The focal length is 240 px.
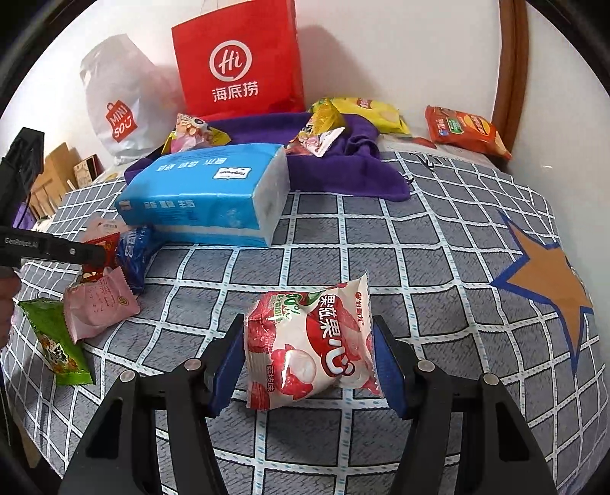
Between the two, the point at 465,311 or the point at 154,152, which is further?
the point at 154,152

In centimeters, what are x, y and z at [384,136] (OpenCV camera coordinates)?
(13.0, -21.1, 35.2)

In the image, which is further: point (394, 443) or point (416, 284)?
point (416, 284)

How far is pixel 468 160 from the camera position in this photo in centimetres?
30.9

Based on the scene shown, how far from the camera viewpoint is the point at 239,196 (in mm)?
143

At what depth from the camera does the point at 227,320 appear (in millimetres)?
142

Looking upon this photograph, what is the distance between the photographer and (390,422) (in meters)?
0.09

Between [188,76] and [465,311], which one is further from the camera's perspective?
[188,76]

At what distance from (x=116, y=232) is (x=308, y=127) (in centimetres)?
28.4

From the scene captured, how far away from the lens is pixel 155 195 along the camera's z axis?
15.3 centimetres

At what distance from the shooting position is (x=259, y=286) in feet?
0.53

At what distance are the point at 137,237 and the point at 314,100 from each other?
0.45 meters

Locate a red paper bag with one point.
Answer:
(236,61)

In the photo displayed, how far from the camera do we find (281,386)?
89mm

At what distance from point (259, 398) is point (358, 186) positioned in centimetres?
20.1

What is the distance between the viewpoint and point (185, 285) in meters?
0.16

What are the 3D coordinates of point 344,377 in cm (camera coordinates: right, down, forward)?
(1.5, 5.2, 9.3)

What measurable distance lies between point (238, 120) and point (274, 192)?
0.29 metres

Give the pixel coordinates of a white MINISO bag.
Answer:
[117,106]
